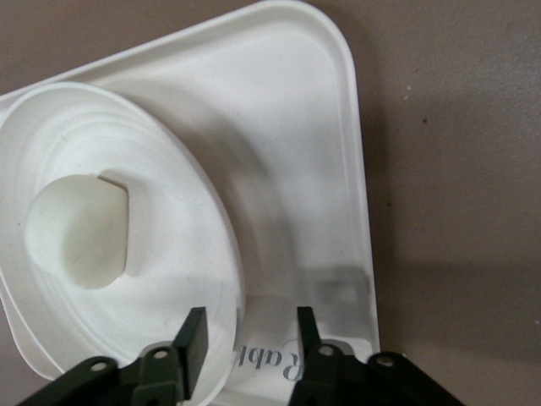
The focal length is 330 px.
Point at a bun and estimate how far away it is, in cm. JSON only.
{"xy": [76, 228], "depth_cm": 16.9}
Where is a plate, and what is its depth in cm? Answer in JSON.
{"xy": [178, 238], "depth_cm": 19.0}
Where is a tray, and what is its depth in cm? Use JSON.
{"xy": [304, 169], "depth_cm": 15.0}
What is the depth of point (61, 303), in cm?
25.1
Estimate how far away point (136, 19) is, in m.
0.17
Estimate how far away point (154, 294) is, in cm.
21.0
